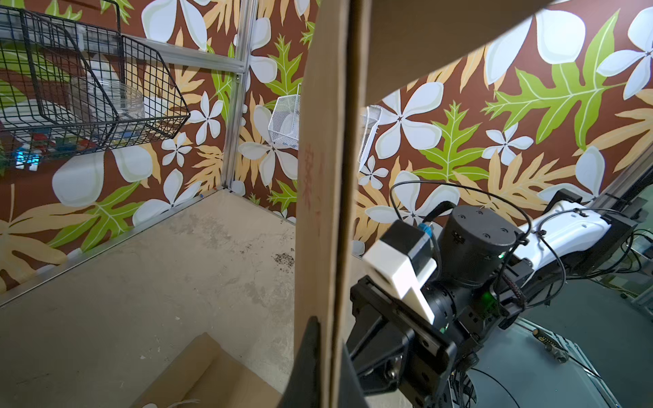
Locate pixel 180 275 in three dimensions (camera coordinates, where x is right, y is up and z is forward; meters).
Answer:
(-0.316, -0.154, 0.502)

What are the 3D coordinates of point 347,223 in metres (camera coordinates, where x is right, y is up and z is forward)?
(0.006, -0.006, 0.063)

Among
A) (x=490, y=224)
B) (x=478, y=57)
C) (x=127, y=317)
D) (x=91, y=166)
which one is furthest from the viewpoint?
(x=478, y=57)

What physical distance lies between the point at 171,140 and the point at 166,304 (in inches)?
14.92

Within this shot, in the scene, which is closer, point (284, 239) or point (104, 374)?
point (104, 374)

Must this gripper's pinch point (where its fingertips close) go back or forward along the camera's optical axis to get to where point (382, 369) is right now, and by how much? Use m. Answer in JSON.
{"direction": "forward", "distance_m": 0.111}

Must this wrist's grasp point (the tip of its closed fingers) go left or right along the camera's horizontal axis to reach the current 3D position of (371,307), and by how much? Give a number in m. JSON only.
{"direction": "right", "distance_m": 0.045}

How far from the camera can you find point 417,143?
634 mm

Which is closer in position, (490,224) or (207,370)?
(490,224)

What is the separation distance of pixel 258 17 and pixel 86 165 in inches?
21.66

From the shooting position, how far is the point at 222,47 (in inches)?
24.68

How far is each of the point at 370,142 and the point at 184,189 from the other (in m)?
0.581

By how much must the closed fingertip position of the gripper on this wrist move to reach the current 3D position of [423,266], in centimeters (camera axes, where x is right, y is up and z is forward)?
(7.7, 0.3, 8.2)

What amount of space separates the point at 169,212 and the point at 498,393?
941 millimetres

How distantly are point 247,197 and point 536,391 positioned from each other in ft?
3.291

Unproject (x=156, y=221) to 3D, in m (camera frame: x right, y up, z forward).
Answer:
(-0.454, -0.052, 0.621)

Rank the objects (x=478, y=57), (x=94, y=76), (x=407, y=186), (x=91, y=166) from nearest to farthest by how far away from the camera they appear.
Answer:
1. (x=94, y=76)
2. (x=91, y=166)
3. (x=478, y=57)
4. (x=407, y=186)

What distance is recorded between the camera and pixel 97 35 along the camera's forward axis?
0.349 metres

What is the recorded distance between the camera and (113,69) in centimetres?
40.1

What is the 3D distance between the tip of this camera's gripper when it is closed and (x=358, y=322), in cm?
13.0

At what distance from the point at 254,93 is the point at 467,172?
0.677m

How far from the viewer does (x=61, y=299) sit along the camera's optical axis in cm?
39.7

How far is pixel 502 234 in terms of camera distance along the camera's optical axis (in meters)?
0.219

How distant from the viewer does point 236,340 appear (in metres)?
0.435

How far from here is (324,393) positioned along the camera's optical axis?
6.3cm

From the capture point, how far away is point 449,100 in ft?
1.889

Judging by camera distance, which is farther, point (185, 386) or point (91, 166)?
point (91, 166)
